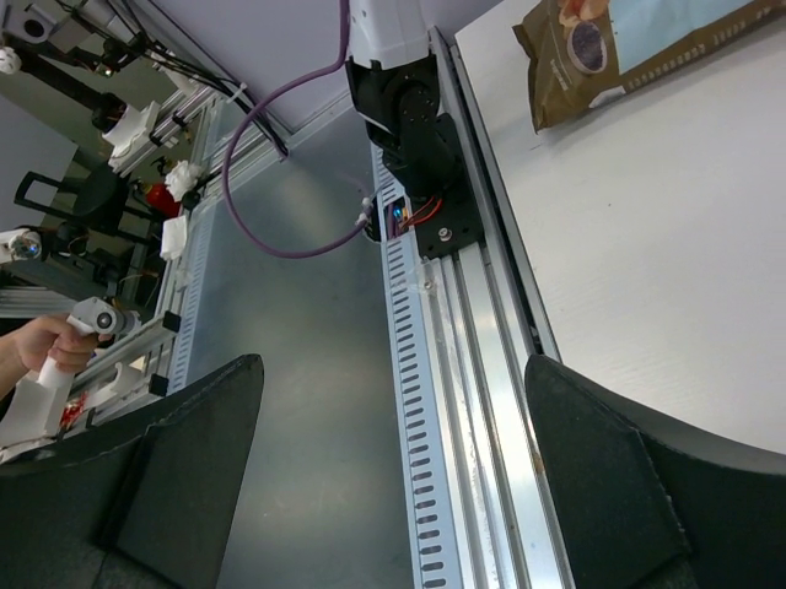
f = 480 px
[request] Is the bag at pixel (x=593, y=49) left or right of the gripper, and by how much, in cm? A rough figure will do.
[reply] Right by 17 cm
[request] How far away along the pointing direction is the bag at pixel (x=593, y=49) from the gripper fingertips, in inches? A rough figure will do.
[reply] Approx. 13 in
